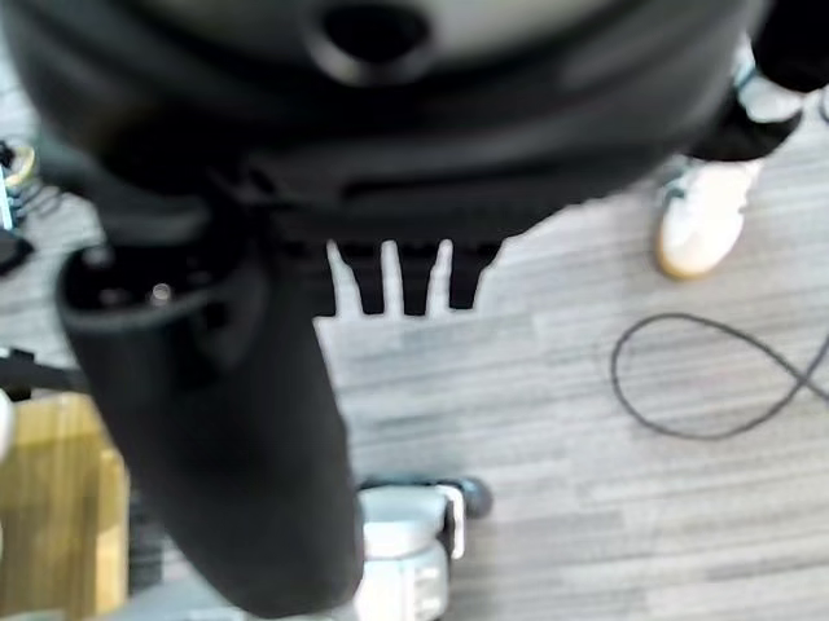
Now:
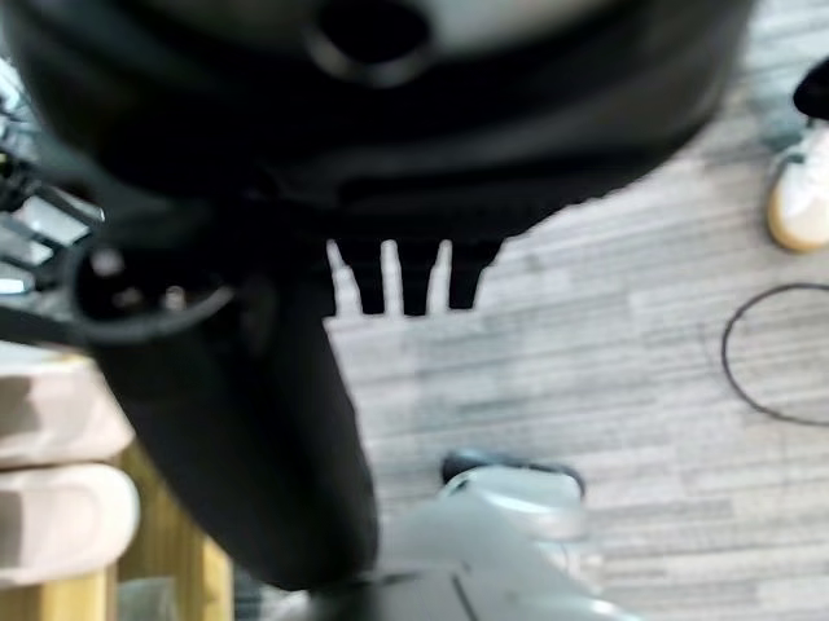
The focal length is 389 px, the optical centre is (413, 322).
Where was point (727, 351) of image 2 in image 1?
[617, 369]
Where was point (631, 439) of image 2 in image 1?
[533, 453]
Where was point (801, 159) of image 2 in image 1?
[682, 194]
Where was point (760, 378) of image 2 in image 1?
[647, 395]
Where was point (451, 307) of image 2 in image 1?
on the gripper
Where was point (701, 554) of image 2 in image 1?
[594, 563]
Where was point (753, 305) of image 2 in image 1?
[639, 329]
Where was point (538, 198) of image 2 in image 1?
on the gripper
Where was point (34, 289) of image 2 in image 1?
out of view
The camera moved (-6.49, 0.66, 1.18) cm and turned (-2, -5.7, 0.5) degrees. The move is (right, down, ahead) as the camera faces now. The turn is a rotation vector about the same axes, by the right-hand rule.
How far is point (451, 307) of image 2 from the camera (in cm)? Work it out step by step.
Match in image 1: it moves with the camera, so can't triangulate
Depth by eye ≈ 12.9 cm
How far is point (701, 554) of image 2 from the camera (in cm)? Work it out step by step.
Match in image 1: (594, 563)
Lens distortion: small
With the camera's turn undone = (594, 563) rotated by (2, 5.7, -0.5) degrees = (641, 555)
Shift in x = 641 - 701 = -60 px
Pixels from centre = 641 - 413 = 228 px
Depth = (focal length × move right - pixels from centre × move ahead) / shift = (389 × (-6.49) - 228 × 1.18) / (-60) = (-2524.61 - 269.04) / (-60) = -2793.65 / (-60) = 46.6 cm
